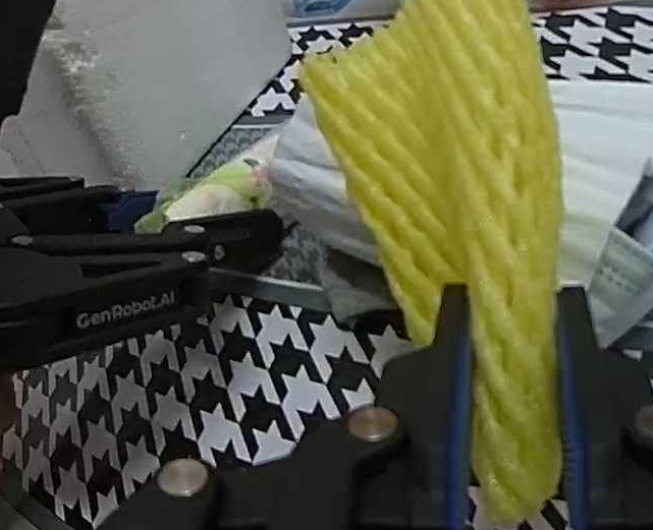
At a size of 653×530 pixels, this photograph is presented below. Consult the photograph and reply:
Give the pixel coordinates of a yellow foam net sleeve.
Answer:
(456, 163)

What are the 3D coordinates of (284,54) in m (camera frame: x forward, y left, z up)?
(0.393, 0.031, 0.134)

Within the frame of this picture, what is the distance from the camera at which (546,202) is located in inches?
4.12

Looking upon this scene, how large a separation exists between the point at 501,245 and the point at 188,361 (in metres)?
0.163

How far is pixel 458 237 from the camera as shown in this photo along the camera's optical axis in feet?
0.380

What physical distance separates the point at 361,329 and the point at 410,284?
0.315ft

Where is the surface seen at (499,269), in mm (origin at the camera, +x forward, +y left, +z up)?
(104, -29, -1)

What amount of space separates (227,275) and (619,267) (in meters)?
0.164

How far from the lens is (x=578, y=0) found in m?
0.337

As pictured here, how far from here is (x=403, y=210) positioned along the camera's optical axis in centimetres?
12.6

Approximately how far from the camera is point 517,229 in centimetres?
10.3

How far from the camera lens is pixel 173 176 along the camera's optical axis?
325mm

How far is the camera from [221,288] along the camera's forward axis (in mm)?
261

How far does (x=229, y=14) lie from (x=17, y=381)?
9.05 inches

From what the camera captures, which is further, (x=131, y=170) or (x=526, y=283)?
(x=131, y=170)

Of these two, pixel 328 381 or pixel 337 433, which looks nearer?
pixel 337 433

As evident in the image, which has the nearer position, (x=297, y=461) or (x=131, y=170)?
(x=297, y=461)

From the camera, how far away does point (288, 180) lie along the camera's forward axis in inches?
8.30
